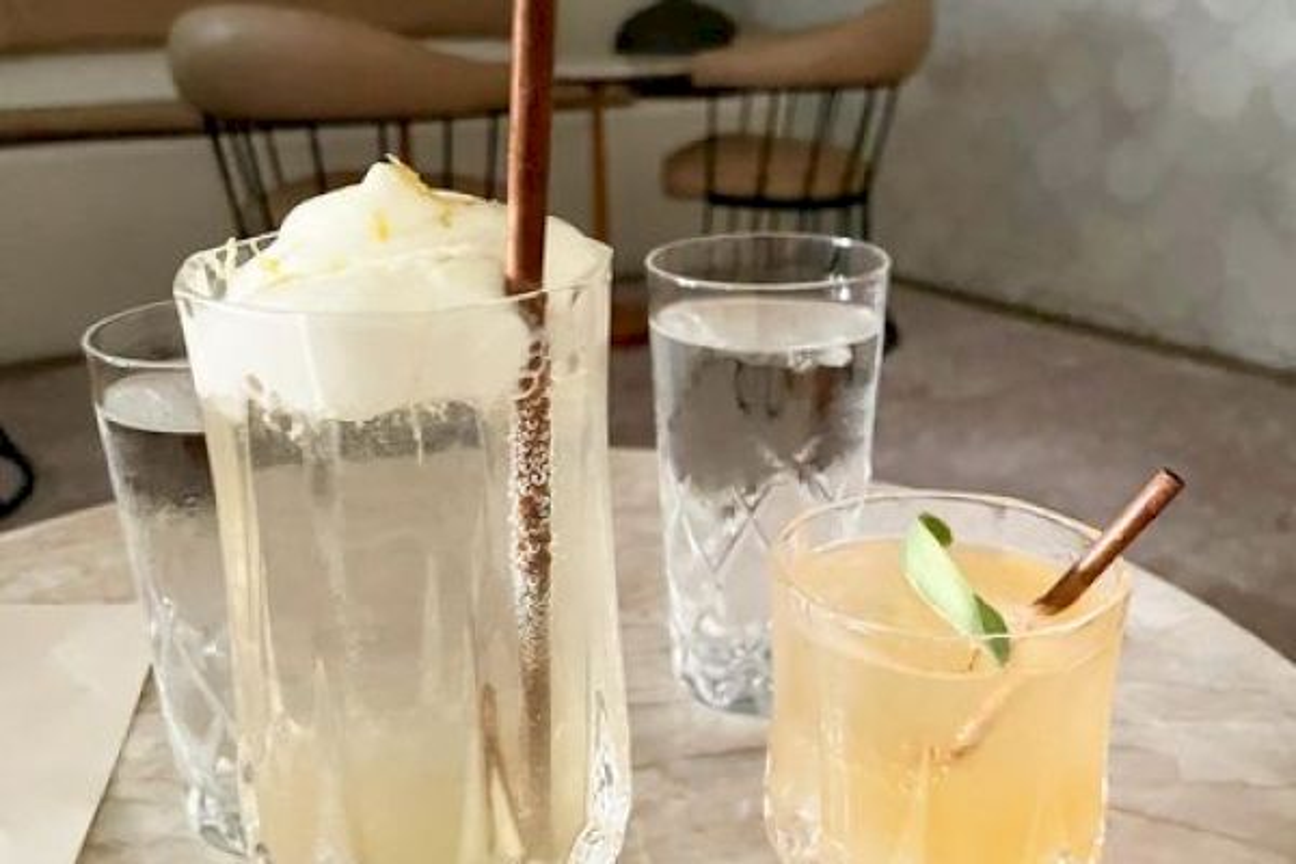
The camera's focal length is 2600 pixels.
How much distance lies between the green leaf garnish located at (951, 588) and the spot at pixel (426, 692), point to point in cm? Answer in JSON.
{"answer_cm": 11.8}
dist the rim of glass located at (359, 314) to the glass of water located at (169, 543) in cm? Answer in JSON.
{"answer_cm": 13.6}
the rim of glass located at (359, 314) or the glass of water located at (169, 543) nearer to camera
Answer in JSON.
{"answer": "rim of glass"}
What's the straight distance from the spot at pixel (186, 707) over to the copper straw located at (1072, 595) in cm? Answer in JSON.
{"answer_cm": 22.4}
What's the z-distance of the green leaf garnish located at (951, 588) from the camera in cm? Answer in JSON.
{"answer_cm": 57.5}
I'm wondering how far the spot at pixel (800, 644) is from the spot at pixel (361, 525). Answer in cm. Answer in JSON.
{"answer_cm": 10.8}
At what distance from the camera does the copper straw located at (1072, 595) appear in cm? Answer in JSON.
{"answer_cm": 58.3}
